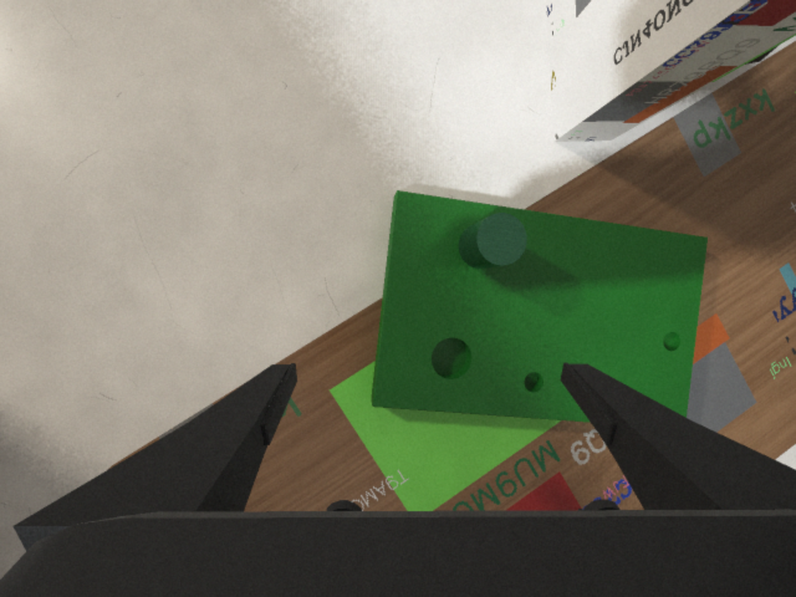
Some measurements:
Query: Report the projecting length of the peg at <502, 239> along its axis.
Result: around 28 millimeters
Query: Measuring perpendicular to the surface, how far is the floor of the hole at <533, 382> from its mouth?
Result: around 7 millimeters
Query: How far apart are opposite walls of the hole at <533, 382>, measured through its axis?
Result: around 11 millimeters
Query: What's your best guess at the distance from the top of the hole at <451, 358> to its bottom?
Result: around 9 millimeters
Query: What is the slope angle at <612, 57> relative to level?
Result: around 90°
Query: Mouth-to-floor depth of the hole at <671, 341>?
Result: around 4 millimeters
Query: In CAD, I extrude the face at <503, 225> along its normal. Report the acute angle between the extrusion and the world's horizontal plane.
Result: around 90°
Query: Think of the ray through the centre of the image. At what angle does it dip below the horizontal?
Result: around 82°
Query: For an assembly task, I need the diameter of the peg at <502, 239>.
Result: around 24 millimeters
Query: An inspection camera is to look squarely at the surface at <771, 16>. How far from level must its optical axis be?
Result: around 0°
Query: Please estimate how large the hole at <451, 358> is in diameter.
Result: around 22 millimeters
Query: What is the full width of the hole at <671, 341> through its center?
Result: around 11 millimeters
